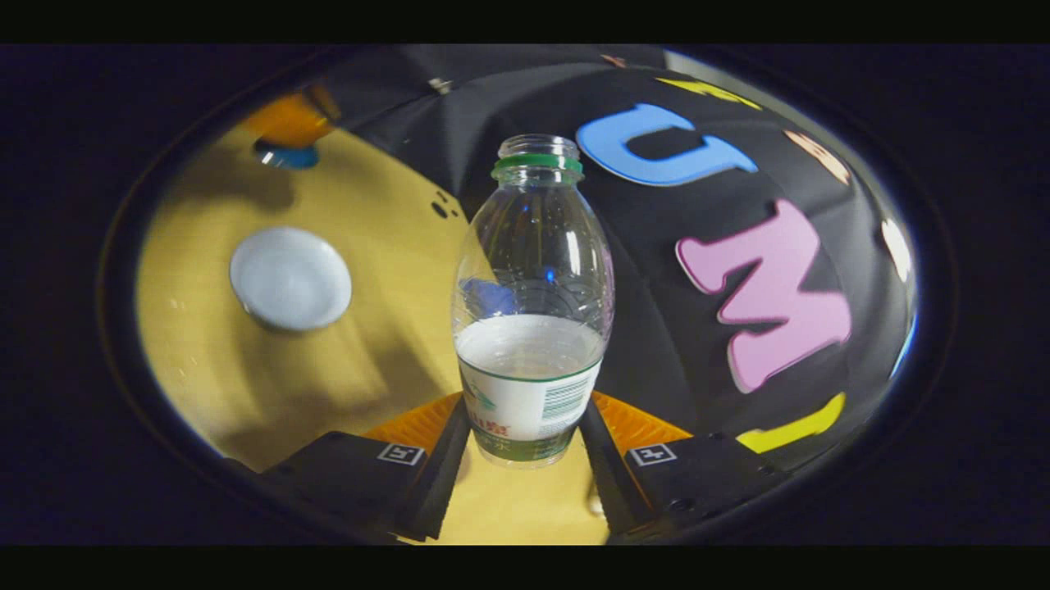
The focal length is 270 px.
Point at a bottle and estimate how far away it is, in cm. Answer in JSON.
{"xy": [534, 301], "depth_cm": 8.7}
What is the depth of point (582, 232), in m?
0.087
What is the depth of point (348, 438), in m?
0.078
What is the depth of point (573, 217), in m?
0.086
